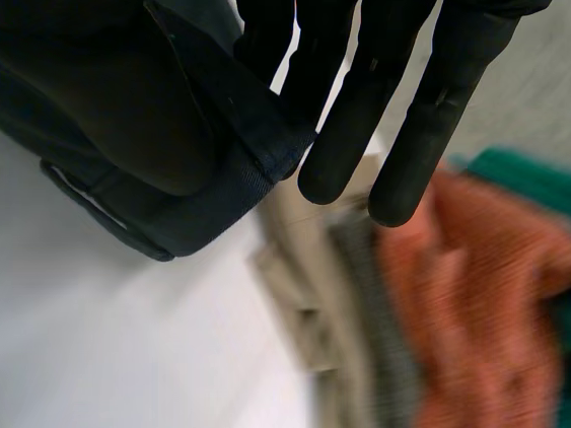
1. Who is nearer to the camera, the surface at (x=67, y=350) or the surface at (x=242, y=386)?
The surface at (x=67, y=350)
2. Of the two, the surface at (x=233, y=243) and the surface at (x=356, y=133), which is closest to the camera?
The surface at (x=356, y=133)
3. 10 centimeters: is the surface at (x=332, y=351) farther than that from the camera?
Yes
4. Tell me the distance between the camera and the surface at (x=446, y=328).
Roughly 21.2 centimeters
